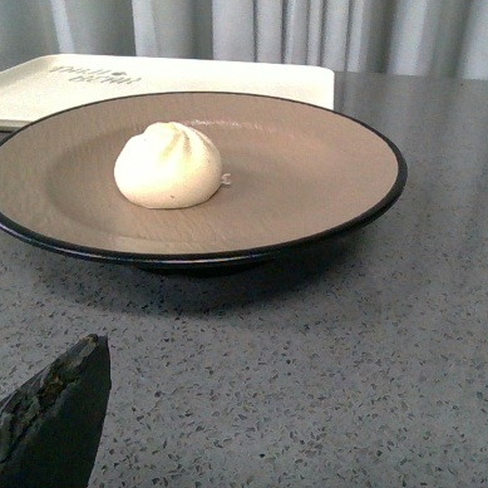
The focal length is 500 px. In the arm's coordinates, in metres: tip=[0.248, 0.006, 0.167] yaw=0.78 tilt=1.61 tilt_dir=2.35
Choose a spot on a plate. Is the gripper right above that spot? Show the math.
Plate: at (315, 175)
Going straight down, the gripper lands: below the image
Offset right in the image: about 0.023 m
Offset up in the image: about 0.200 m
Image right, in the arm's axes = (cos(yaw), sin(yaw)) = (cos(0.78), sin(0.78)) = (0.711, 0.703)
Image up, in the arm's axes = (-sin(yaw), cos(yaw)) = (-0.703, 0.711)
Move = offset right * image right + offset up * image up = 0.023 * (0.711, 0.703) + 0.200 * (-0.703, 0.711) = (-0.124, 0.158) m
Target = tip + move = (0.248, 0.006) + (-0.124, 0.158) = (0.124, 0.164) m
Distance to move = sqrt((-0.124)^2 + 0.158^2) = 0.201 m
Lined up (within 0.02 m)? 0.201 >= 0.02, so no
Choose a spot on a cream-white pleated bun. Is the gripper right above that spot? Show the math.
Cream-white pleated bun: at (167, 168)
Going straight down, the gripper lands: below the image
Offset right in the image: about -0.056 m
Offset up in the image: about 0.160 m
Image right, in the arm's axes = (cos(yaw), sin(yaw)) = (cos(0.78), sin(0.78)) = (0.711, 0.703)
Image up, in the arm's axes = (-sin(yaw), cos(yaw)) = (-0.703, 0.711)
Move = offset right * image right + offset up * image up = -0.056 * (0.711, 0.703) + 0.160 * (-0.703, 0.711) = (-0.152, 0.074) m
Target = tip + move = (0.248, 0.006) + (-0.152, 0.074) = (0.096, 0.080) m
Distance to move = sqrt((-0.152)^2 + 0.074^2) = 0.169 m
Lined up (within 0.02 m)? 0.169 >= 0.02, so no
